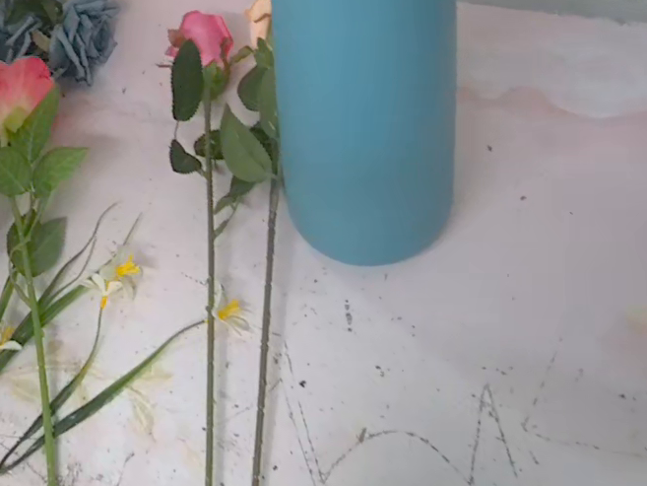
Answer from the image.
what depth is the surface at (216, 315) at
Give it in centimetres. 42.9cm
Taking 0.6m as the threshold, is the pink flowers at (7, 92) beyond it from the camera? nope
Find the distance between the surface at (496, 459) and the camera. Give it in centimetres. 39.0cm
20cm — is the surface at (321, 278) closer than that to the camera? nope
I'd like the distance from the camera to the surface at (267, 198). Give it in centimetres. 47.2cm
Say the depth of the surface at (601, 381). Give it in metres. 0.408m
